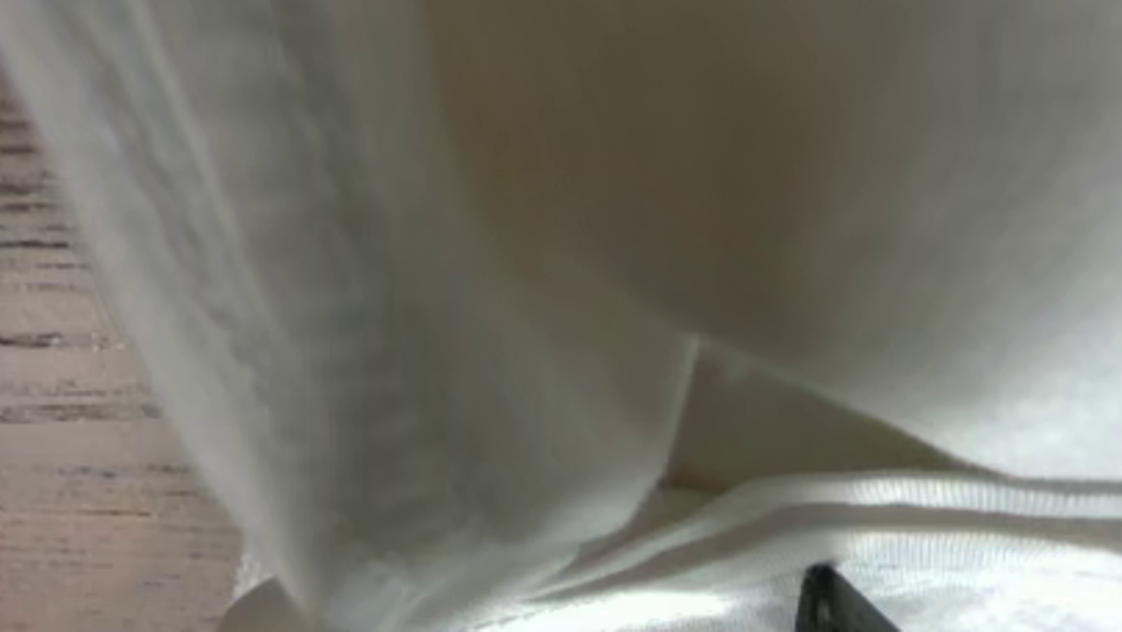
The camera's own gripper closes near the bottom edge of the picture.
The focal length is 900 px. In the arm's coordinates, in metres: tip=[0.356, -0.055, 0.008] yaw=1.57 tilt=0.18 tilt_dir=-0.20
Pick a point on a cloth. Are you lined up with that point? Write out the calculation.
Cloth: at (729, 148)
Spot straight below the gripper: (623, 568)
Error right in the image ~ 0.009 m
Error up in the image ~ 0.048 m
Image right, in the arm's axes = (cos(yaw), sin(yaw)) = (cos(1.57), sin(1.57)) = (0.001, 1.000)
Image up, in the arm's axes = (-sin(yaw), cos(yaw)) = (-1.000, 0.001)
Move = error right * image right + error up * image up = 0.009 * (0.001, 1.000) + 0.048 * (-1.000, 0.001) = (-0.048, 0.009) m
Target = tip + move = (0.356, -0.055) + (-0.048, 0.009) = (0.308, -0.046) m
Length of the move = sqrt((-0.048)**2 + 0.009**2) = 0.049 m
Lined up (within 0.02 m)? 0.049 >= 0.02, so no
